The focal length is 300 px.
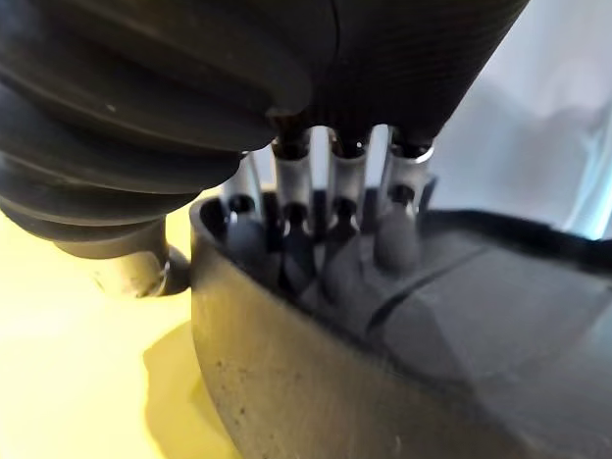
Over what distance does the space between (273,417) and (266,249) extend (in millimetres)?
61

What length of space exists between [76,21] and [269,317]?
0.061 meters

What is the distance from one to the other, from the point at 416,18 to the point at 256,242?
86 mm

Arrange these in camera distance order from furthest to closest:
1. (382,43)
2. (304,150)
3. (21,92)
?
1. (304,150)
2. (382,43)
3. (21,92)

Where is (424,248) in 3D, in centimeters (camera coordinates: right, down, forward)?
(7.4, 1.2, 18.7)

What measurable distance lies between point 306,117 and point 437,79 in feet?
0.115

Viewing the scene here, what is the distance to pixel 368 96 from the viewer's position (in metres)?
0.078

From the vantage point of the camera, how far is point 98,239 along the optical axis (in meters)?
0.071

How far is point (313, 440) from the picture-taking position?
2.54 inches

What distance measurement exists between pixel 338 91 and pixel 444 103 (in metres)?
0.030

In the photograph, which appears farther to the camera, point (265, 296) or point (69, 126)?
point (265, 296)

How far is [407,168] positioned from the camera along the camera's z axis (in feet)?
0.391

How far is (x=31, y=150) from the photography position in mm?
45

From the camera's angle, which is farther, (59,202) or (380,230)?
(380,230)

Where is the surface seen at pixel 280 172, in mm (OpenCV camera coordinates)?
(-10, -22, 117)

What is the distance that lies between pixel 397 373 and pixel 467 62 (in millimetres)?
72

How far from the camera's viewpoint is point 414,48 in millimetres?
66

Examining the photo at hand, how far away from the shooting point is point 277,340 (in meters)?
0.069

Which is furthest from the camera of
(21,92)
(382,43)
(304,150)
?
(304,150)

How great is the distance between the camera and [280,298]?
6.8 centimetres

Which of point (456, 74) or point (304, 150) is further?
point (304, 150)

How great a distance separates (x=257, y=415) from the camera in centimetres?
8.2

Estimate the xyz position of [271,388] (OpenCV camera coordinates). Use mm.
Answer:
(-9, 41, 75)
